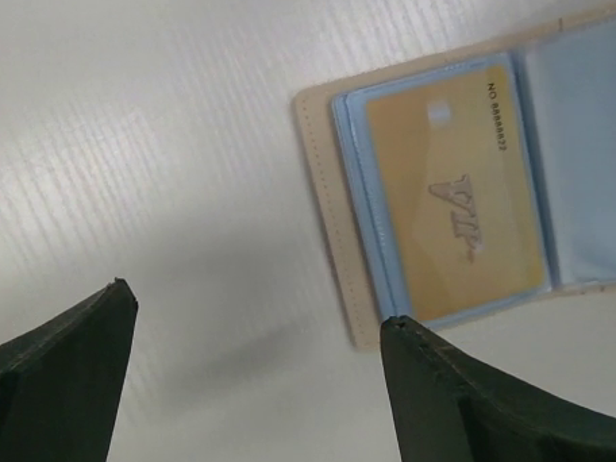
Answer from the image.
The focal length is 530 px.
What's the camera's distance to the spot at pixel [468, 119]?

About 0.202m.

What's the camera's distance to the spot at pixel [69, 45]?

About 0.187m.

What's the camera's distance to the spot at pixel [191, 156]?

About 0.197m.

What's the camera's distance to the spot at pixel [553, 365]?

About 0.225m.

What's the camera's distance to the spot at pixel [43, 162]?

About 0.190m.

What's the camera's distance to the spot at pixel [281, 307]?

About 0.208m.

